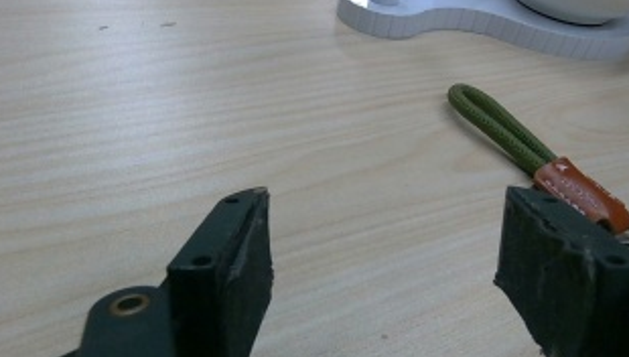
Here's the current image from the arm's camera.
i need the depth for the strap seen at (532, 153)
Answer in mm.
approximately 193 mm

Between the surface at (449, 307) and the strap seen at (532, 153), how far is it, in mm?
approximately 91 mm

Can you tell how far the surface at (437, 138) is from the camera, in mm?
approximately 209 mm

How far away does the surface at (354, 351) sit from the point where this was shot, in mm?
approximately 130 mm

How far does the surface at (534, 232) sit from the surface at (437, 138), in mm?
approximately 131 mm

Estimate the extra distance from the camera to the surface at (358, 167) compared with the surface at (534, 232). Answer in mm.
approximately 106 mm

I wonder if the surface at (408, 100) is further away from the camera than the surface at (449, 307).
yes

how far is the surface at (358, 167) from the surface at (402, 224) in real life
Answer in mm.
approximately 34 mm

